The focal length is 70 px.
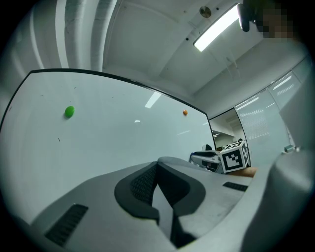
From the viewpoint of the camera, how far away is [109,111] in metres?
0.192

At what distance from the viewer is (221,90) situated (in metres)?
1.743

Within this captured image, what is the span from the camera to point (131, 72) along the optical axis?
4.855 ft

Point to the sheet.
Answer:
[165,212]

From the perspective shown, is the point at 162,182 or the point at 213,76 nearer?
the point at 162,182

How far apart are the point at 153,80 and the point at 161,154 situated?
2.039 metres

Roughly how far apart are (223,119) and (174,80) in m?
2.286

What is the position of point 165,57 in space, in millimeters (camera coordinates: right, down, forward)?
(166, -1459, 1244)

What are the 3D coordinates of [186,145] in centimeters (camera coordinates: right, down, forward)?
(12.2, 8.5, 30.2)

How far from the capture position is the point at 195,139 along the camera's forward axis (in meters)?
0.356

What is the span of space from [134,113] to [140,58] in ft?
5.863

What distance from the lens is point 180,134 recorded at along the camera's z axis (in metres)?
0.310

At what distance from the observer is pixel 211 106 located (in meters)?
2.084

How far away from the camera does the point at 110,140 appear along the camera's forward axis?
0.562ft

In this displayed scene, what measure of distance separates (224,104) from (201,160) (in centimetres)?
245.4

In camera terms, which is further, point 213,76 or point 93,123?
point 213,76

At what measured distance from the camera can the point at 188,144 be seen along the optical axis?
31.1cm

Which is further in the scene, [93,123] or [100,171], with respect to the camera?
[93,123]
